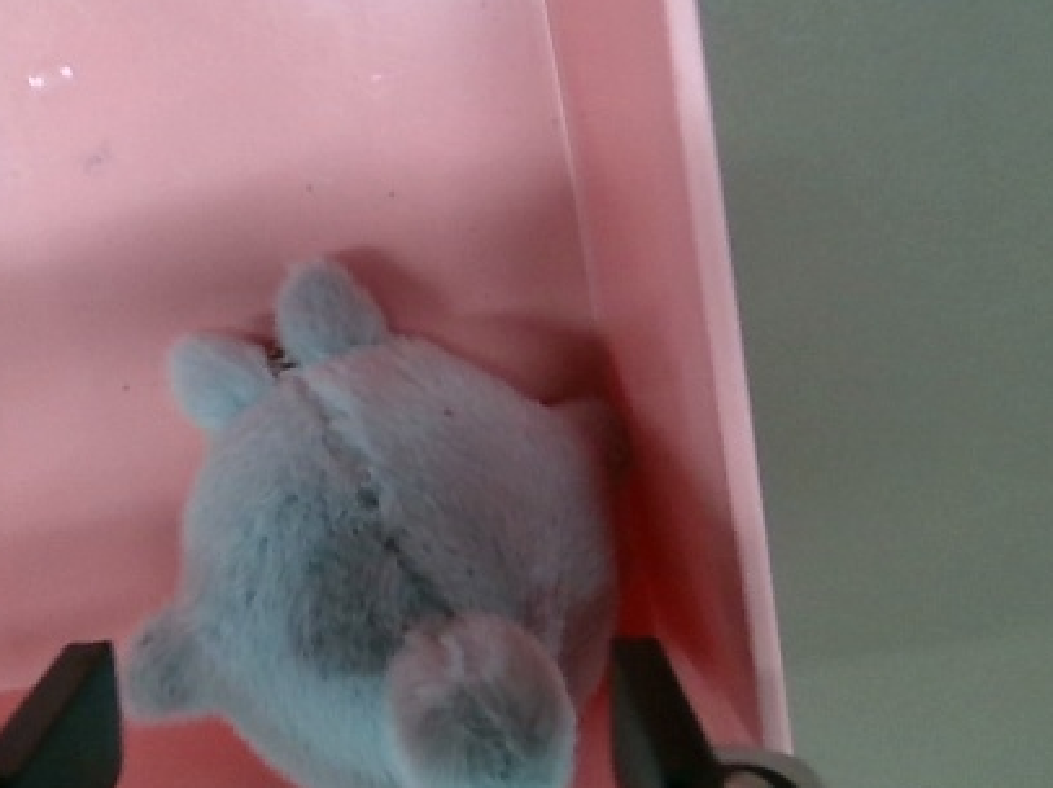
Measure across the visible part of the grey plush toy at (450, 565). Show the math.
Actual size ≈ 8.3 cm
Opposite edges: (191, 499), (613, 607)
Size in the image = √((613 − 191)² + (607 − 499)²) = 436 px
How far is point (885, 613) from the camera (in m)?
0.246
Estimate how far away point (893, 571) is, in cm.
24.3
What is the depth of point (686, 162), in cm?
13.1
